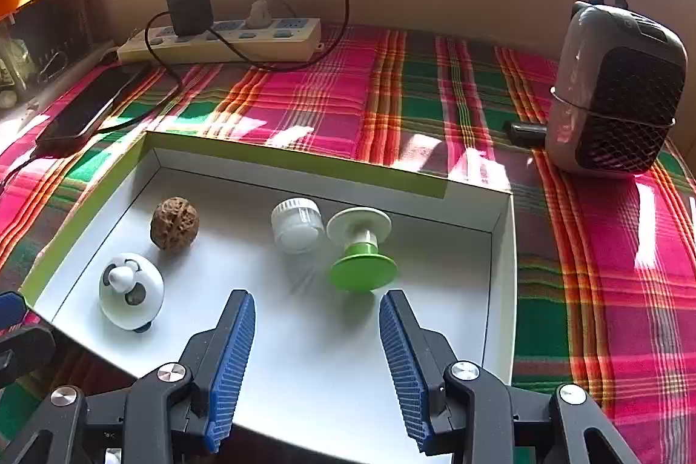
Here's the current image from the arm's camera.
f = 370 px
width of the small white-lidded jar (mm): 26
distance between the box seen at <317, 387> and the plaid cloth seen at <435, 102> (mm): 257
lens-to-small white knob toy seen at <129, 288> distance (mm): 172
